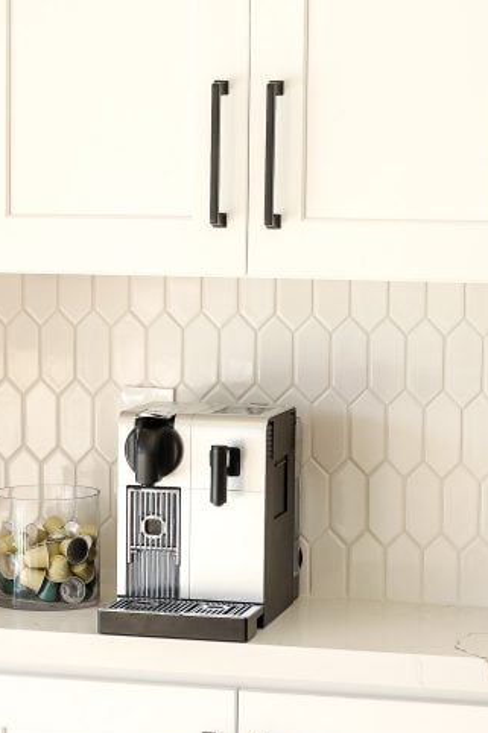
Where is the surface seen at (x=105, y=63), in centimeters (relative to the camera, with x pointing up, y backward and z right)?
(41, -249, -19)

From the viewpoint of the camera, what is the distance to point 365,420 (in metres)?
2.77

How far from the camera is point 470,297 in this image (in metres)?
2.74

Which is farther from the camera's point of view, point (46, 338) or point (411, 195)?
point (46, 338)

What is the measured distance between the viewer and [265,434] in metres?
2.53

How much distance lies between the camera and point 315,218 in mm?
2435

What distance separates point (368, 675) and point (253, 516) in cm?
29

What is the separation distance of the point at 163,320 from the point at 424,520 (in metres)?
0.51

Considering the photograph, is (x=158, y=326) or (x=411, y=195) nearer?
(x=411, y=195)

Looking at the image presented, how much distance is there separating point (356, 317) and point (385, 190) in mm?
392

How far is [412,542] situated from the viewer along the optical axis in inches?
109

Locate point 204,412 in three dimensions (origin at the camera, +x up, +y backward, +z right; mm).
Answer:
(-66, -2557, -56)

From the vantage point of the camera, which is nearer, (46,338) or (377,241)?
(377,241)

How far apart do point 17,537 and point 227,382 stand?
0.42m

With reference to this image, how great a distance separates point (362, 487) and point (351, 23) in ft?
2.40

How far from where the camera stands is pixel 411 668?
2.37 metres

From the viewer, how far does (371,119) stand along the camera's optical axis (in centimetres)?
242

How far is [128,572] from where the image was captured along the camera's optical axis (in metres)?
2.57

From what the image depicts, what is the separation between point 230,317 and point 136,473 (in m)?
0.39

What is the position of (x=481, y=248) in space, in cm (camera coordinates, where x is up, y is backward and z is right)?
(15, -239, 31)

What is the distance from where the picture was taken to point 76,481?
2865 mm
